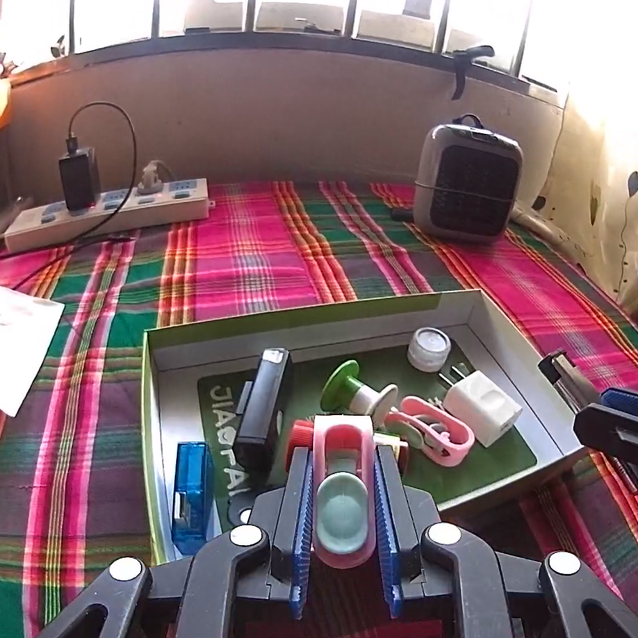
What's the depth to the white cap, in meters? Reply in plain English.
The white cap sits about 0.259 meters away.

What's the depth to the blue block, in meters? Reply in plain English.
The blue block sits about 0.164 meters away.

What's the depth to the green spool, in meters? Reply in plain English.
The green spool sits about 0.215 meters away.

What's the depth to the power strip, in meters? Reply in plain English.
The power strip sits about 0.379 meters away.

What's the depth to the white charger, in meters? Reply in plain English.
The white charger sits about 0.224 meters away.

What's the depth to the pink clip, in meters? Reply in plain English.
The pink clip sits about 0.215 meters away.

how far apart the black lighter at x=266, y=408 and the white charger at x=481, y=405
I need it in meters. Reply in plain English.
It's about 0.125 meters.

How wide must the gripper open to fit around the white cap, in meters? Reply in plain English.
I'd put it at 0.028 meters.

